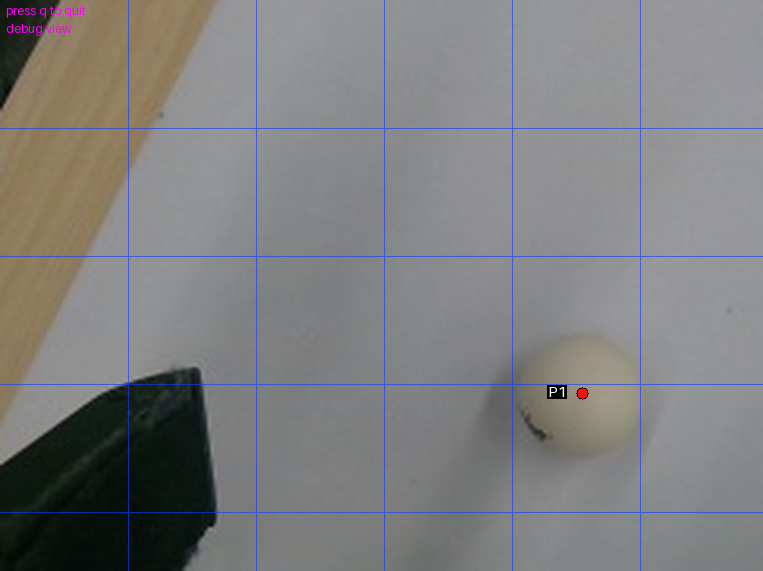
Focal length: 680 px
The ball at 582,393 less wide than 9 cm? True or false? True.
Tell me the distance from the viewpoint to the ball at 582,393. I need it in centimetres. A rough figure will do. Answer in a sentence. I'd estimate 21 cm.
